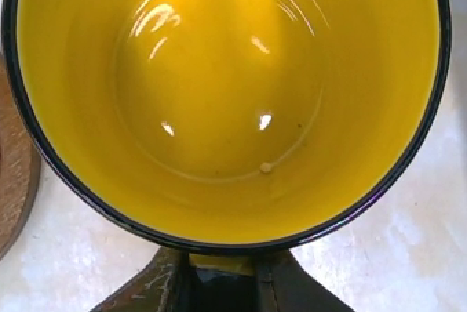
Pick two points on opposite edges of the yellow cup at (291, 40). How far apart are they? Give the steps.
True size: about 8.6 cm
Edges: (3, 40), (449, 40)
Size in the image = 449 - 3 = 446 px
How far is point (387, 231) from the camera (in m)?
0.206
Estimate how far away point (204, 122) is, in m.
0.149
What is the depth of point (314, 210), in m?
0.116
